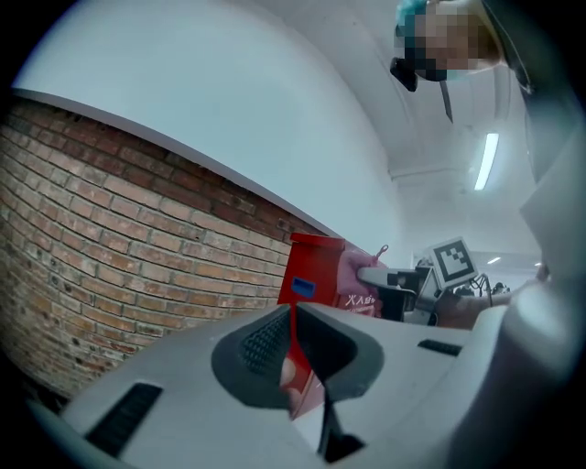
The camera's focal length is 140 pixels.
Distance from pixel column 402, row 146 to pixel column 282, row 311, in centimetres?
I get 270.8 cm.
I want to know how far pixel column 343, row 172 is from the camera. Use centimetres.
85.0 cm from the camera.
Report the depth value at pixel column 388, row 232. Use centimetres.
166.6 cm.
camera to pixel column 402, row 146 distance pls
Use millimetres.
Somewhere near 1597 mm.
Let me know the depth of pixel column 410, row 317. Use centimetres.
Its depth is about 15.0 cm.
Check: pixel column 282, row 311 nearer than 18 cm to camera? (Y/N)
Y
